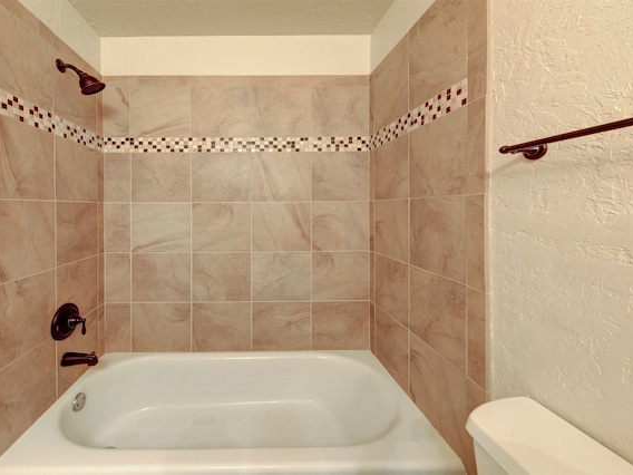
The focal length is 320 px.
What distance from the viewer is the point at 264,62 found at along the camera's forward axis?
1.70m

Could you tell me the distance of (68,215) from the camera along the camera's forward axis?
4.49 feet

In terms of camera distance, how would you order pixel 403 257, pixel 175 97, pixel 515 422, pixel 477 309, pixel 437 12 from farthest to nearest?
1. pixel 175 97
2. pixel 403 257
3. pixel 437 12
4. pixel 477 309
5. pixel 515 422

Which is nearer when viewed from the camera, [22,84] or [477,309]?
[477,309]

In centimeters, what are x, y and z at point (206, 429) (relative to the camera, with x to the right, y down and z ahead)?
(-52, 91, 152)

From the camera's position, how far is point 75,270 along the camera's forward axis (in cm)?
142

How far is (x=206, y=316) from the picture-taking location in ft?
5.63

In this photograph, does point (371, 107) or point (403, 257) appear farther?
point (371, 107)

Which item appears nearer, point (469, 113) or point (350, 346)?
point (469, 113)

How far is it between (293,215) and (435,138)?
33.2 inches

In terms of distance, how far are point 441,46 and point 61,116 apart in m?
1.49

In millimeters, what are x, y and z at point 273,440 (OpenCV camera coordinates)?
(-196, 930, 1463)

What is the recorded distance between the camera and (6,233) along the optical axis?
1031mm

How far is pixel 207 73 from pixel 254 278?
1.11 m

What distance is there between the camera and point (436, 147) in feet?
3.62

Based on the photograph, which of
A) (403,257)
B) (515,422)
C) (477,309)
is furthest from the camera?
(403,257)

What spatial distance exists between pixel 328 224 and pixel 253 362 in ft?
2.72

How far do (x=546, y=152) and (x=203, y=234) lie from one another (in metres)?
1.50

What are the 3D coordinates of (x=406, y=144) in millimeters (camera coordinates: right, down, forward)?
(370, -384, 1319)

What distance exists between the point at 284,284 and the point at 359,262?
16.7 inches

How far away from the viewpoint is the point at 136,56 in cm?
167

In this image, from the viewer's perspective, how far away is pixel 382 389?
1.42m

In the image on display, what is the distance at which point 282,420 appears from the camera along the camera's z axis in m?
1.58
